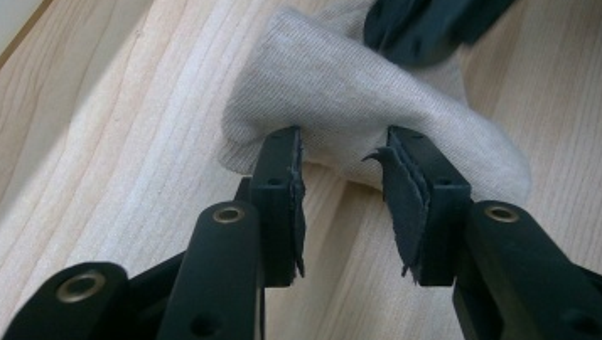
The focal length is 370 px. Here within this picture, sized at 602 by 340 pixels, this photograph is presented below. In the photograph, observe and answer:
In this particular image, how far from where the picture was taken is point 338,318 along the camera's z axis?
12.7 centimetres

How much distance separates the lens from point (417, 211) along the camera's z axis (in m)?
0.078

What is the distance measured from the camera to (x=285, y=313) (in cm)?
12.8

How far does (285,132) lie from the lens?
0.329ft

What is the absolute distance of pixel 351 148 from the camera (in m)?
0.104

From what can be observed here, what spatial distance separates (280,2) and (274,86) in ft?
0.284

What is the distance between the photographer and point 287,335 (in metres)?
0.126

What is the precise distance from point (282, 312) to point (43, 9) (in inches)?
6.55

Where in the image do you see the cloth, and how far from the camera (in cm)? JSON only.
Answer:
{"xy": [358, 105], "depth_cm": 9.2}

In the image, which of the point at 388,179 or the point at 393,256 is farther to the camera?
the point at 393,256

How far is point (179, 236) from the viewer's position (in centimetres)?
13.7

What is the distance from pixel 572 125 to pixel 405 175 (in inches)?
4.13

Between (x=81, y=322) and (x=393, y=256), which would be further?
(x=393, y=256)

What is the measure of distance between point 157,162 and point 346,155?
7.9cm

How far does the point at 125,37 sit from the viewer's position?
0.528ft

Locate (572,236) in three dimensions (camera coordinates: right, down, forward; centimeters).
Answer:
(10.0, 2.5, 13.0)

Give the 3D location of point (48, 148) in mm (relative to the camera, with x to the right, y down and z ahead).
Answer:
(-100, -8, 148)

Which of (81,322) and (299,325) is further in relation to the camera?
(299,325)
